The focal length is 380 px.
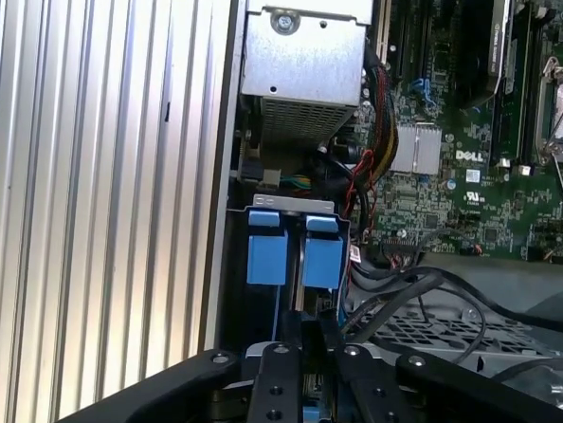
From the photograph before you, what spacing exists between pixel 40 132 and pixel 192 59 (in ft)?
0.507

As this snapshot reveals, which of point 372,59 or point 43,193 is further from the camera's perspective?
point 43,193

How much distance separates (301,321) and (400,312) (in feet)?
0.806

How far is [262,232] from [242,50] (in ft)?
0.314

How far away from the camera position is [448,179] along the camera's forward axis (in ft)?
1.141

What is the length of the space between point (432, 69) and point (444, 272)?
0.190m

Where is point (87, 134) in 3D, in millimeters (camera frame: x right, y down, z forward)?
(-177, -71, 339)

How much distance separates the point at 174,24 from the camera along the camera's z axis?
1.149ft

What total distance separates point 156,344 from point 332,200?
209 mm

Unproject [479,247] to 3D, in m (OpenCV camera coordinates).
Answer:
(0.178, 0.032, 0.338)

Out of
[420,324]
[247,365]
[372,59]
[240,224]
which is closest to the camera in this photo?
[247,365]

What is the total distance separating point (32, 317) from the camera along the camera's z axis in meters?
0.332

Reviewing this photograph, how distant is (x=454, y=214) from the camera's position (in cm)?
35.0

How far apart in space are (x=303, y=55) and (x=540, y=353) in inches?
10.68

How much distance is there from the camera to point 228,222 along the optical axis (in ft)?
0.707

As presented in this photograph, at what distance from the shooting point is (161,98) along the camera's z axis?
34.7 cm

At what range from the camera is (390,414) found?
0.259ft

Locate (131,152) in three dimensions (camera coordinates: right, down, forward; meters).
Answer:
(-0.138, -0.055, 0.343)

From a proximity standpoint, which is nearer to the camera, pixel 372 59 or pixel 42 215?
pixel 372 59

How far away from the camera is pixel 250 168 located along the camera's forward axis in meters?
0.220

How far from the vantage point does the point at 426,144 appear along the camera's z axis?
0.339 meters

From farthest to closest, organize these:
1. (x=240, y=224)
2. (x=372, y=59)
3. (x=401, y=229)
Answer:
(x=401, y=229), (x=372, y=59), (x=240, y=224)

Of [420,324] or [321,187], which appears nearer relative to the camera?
[321,187]
